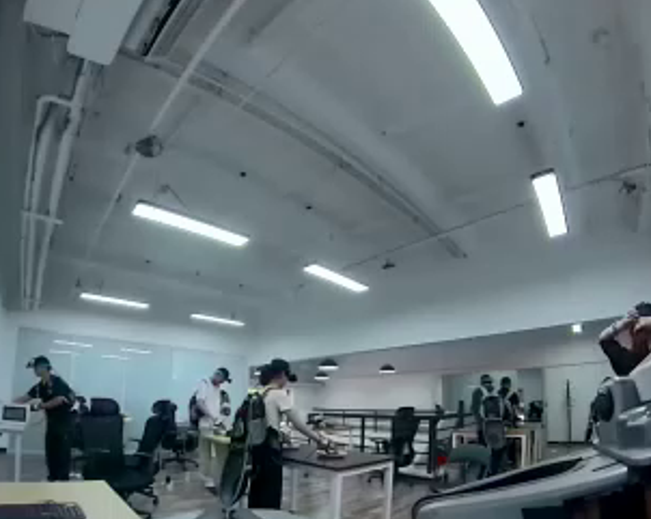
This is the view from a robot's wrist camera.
How far is the surface at (488, 293) located from the surface at (328, 91)? I need it in m. Digits only. 3.80
what depth is the surface at (72, 123) at
I need it in m. Digits only. 1.60
What is the Euclidean distance between the surface at (371, 177) and the surface at (72, 123)? I need it in m. Digits only. 2.53
Tell me how far into the scene the surface at (24, 341) sits, measured from the camera. I need it in m. Digits only. 3.43
Quick one: depth of the surface at (328, 91)? I need it in m. Digits only. 2.55
